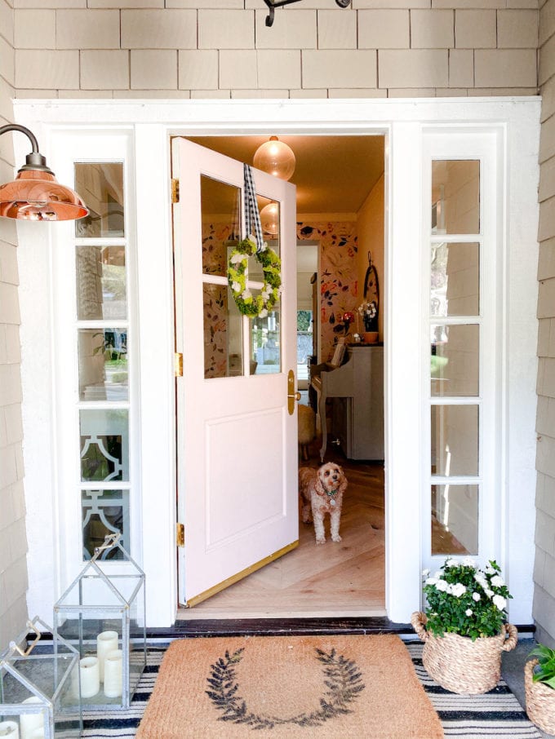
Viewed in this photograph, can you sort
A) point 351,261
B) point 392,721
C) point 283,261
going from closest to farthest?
point 392,721
point 283,261
point 351,261

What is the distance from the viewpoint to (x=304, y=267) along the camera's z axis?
35.8 feet

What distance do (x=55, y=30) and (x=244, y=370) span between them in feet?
5.61

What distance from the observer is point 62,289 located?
2.54 m

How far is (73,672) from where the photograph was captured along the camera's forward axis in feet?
5.93

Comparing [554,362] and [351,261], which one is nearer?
[554,362]

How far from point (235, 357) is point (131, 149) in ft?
3.53

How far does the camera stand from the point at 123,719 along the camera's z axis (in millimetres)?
1965

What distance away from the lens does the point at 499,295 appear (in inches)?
99.4

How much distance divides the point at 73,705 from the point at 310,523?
2269mm

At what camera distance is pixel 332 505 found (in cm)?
347

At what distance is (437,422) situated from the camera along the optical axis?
2602mm

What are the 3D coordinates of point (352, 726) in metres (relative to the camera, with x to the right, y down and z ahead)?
(0.25, 1.18, 1.89)

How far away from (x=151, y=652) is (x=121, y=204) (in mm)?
1927

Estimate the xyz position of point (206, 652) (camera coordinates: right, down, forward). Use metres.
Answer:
(-0.29, 1.16, 2.34)

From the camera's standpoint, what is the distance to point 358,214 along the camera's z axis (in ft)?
23.5

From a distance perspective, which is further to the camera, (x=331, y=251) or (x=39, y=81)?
(x=331, y=251)

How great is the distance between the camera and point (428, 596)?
7.13 feet

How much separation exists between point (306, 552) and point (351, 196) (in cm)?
439

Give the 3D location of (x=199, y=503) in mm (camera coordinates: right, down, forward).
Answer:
(-364, 627, 2670)

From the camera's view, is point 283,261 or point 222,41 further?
point 283,261

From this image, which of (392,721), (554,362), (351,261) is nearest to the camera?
(392,721)

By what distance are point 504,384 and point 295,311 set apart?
129cm
